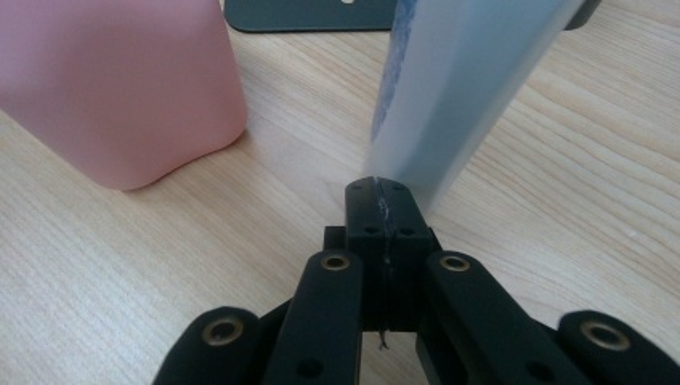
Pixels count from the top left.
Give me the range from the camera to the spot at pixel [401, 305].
Its depth is about 3.1 inches.
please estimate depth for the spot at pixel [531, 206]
Roughly 5.9 inches.
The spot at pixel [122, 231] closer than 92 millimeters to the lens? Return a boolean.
False
